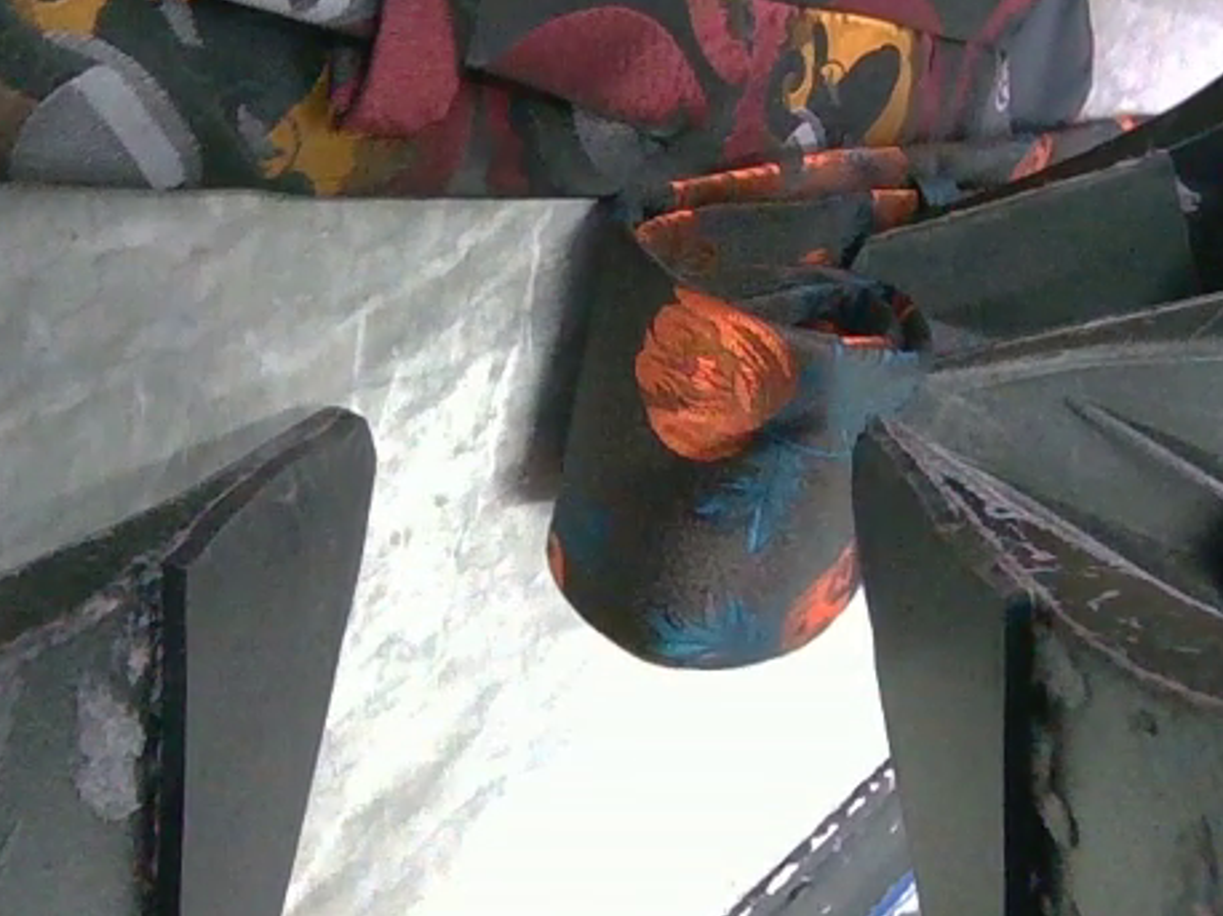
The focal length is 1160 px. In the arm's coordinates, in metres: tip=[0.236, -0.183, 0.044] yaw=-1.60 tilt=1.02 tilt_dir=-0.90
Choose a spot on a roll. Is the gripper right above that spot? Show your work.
Roll: at (727, 479)
Going straight down, the gripper lands at: (423, 367)
Error right in the image ≈ 0.019 m
Error up in the image ≈ -0.011 m
Image right, in the arm's axes = (cos(yaw), sin(yaw)) = (cos(-1.60), sin(-1.60)) = (-0.029, -1.000)
Image up, in the arm's axes = (-sin(yaw), cos(yaw)) = (1.000, -0.029)
Move = error right × image right + error up × image up = 0.019 × (-0.029, -1.000) + (-0.011) × (1.000, -0.029) = (-0.012, -0.019) m
New position = tip + move = (0.236, -0.183) + (-0.012, -0.019) = (0.224, -0.202) m
Length of the move = √((-0.012)² + (-0.019)²) = 0.022 m
Lined up (within 0.02 m)? 0.022 ≥ 0.02, so no
